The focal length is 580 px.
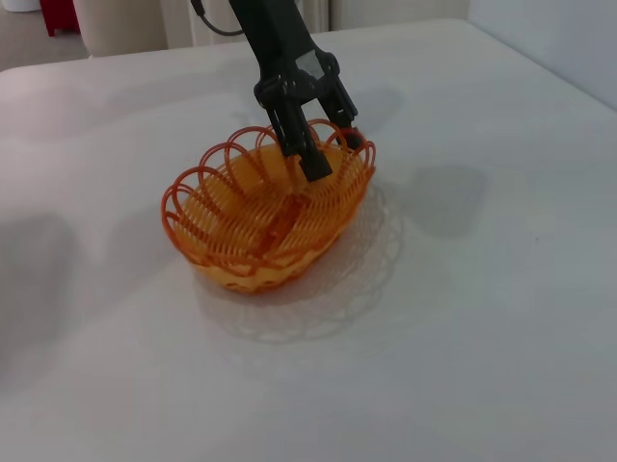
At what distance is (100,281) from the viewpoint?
1.197ft

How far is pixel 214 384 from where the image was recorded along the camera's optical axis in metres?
0.299

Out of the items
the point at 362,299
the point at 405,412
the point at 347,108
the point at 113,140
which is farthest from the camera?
the point at 113,140

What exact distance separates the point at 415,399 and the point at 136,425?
0.135 meters

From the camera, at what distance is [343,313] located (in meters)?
0.338

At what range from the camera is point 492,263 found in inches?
14.56

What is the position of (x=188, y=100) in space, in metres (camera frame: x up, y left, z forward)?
(0.131, 0.125, 0.580)

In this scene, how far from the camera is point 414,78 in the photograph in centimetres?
61.3

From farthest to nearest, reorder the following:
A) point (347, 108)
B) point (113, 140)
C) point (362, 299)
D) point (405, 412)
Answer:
1. point (113, 140)
2. point (347, 108)
3. point (362, 299)
4. point (405, 412)

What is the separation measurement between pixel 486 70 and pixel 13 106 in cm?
48.1

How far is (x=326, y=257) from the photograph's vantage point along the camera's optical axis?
37.8 centimetres

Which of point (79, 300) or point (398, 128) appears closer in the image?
point (79, 300)

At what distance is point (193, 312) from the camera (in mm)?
341

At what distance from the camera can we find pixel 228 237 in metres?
0.390

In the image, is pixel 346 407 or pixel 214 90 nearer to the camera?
pixel 346 407

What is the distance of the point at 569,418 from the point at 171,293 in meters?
0.227

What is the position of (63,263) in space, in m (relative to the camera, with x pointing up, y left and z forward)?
(-0.020, 0.162, 0.380)

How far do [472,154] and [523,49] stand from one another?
25.8 cm

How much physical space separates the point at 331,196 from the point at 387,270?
0.069 meters

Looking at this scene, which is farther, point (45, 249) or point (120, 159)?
point (120, 159)

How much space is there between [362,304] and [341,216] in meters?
0.061

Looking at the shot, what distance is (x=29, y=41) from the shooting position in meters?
2.582

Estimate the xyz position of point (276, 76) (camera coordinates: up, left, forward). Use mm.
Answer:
(98, 24, 366)
